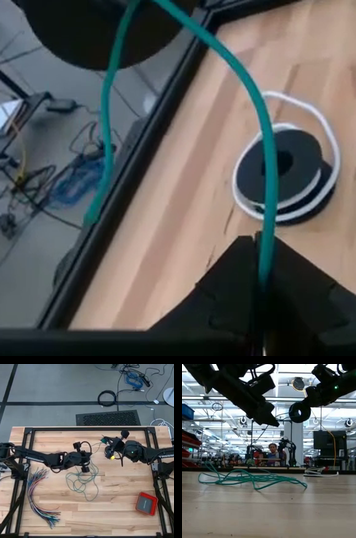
depth at the black reel at pixel [90, 7]: 13.2 cm.
the surface at [211, 93] z-depth: 45.7 cm.
the surface at [228, 16]/the surface at [38, 76] farther from lens: The surface at [38, 76].
depth to the surface at [138, 116]: 210.4 cm.
line length the black reel at pixel [90, 7] to the surface at [289, 296]: 10.9 cm.
the surface at [9, 61] z-depth: 399.0 cm.
which nearer the surface at [176, 80] or the surface at [289, 296]: The surface at [289, 296].
3D distance between the surface at [176, 80] and the surface at [211, 93]: 5.4 cm.
